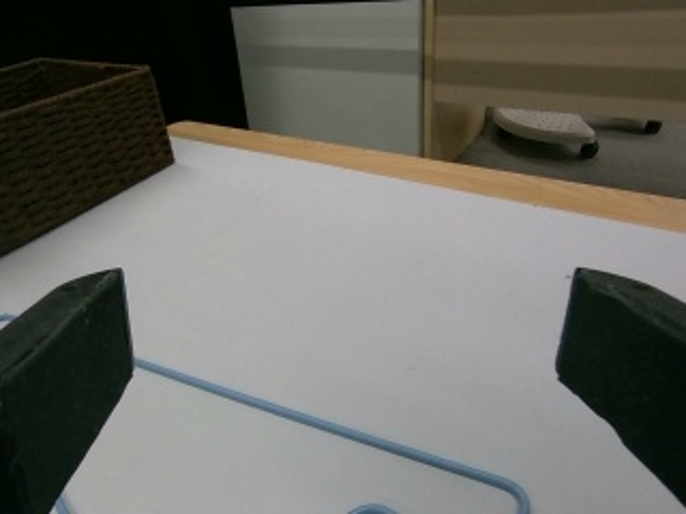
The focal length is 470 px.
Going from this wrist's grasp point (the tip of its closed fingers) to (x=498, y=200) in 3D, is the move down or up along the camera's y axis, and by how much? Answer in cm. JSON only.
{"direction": "up", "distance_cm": 5.8}

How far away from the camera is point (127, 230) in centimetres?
45.1

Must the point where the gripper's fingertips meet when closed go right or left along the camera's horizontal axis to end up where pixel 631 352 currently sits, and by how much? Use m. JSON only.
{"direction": "right", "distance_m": 0.049}

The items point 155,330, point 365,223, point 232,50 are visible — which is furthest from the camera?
point 232,50

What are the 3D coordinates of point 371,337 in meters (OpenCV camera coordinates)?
(0.018, 0.053, 0.309)

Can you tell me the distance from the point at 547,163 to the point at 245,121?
3.569 feet

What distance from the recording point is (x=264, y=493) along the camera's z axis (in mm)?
227

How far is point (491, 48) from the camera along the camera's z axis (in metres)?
1.348

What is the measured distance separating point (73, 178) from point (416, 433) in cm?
42.6

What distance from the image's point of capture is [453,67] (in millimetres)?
1425

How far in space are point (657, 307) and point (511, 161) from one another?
177.0 centimetres

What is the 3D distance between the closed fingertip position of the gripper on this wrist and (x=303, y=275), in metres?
0.258

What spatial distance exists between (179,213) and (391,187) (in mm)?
219

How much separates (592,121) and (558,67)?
0.722 m

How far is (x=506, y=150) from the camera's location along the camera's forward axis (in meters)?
1.795

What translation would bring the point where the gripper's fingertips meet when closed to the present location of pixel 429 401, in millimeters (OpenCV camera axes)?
(49, 75, 153)

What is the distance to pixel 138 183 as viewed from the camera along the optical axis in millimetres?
533

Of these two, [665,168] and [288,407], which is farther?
[665,168]

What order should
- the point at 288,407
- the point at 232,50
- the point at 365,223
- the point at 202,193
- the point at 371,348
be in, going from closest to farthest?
the point at 288,407 < the point at 371,348 < the point at 365,223 < the point at 202,193 < the point at 232,50

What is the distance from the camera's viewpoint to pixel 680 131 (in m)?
1.798

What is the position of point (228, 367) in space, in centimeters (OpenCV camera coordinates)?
(-7.4, 7.1, 29.5)

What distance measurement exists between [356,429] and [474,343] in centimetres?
9.6

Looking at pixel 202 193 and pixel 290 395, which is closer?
pixel 290 395

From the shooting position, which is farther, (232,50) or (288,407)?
(232,50)

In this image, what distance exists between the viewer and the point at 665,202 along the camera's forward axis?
0.438 meters

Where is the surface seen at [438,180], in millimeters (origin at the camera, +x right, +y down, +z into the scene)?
(99, -80, 503)

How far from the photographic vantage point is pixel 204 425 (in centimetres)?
26.1
